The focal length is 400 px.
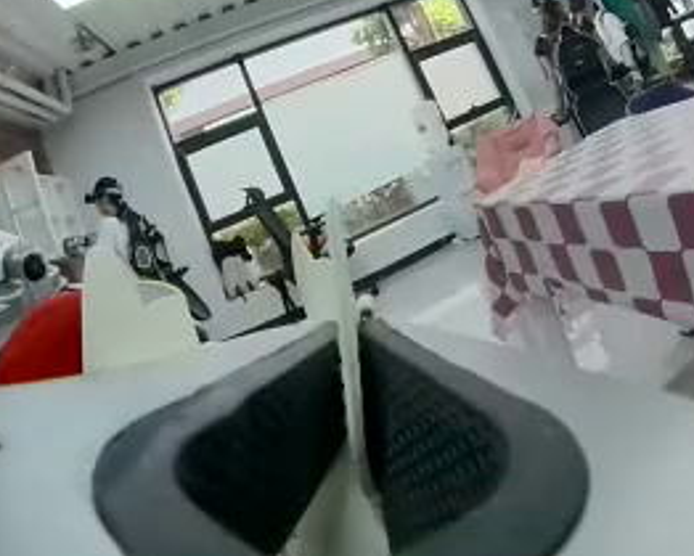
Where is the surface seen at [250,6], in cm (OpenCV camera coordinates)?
(-96.9, -250.5, 312.8)

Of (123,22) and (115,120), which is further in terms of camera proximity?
(115,120)

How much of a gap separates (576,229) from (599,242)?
2.34 inches

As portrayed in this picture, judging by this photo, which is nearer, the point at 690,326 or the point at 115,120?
the point at 690,326

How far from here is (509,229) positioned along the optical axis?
36.83 inches

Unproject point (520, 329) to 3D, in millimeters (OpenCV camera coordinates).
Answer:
(491, 167, 1150)

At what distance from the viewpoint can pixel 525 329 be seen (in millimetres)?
1142

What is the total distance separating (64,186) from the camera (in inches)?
116.76

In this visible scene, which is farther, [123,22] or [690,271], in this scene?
[123,22]

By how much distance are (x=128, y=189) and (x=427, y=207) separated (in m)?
2.922

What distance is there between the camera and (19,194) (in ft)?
7.059

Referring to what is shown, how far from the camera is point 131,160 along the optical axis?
11.325ft

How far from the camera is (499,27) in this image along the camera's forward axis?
356.0 centimetres

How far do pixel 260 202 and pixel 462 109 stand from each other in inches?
96.08

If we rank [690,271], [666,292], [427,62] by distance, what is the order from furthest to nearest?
[427,62] > [666,292] > [690,271]

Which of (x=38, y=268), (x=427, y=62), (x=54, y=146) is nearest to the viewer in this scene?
(x=38, y=268)

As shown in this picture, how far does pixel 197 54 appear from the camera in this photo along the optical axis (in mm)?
3352

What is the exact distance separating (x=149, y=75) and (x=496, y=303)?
375.2cm

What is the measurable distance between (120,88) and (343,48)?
2.331 metres

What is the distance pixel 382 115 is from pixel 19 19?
133.22 inches

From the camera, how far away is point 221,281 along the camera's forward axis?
12.520 feet

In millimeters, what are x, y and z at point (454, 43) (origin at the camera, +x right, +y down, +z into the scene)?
(1225, -2520, 3794)

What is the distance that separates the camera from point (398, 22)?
143.78 inches
